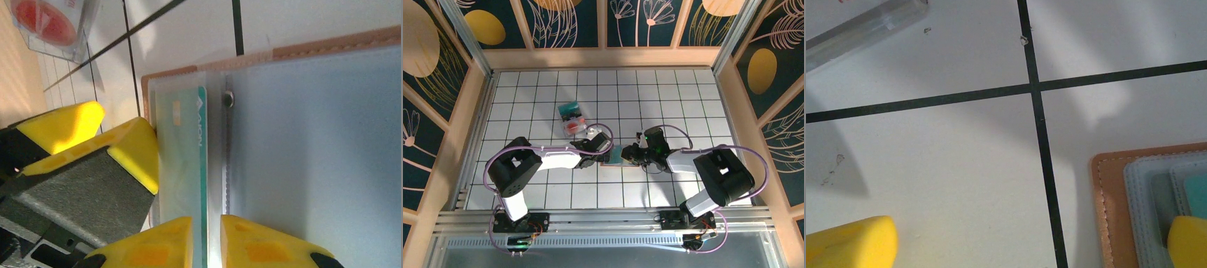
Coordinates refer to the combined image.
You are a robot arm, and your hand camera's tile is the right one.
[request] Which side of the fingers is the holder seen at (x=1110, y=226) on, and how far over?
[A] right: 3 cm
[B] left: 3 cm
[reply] A
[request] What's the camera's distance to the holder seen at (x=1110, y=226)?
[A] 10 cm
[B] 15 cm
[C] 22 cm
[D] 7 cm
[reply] A
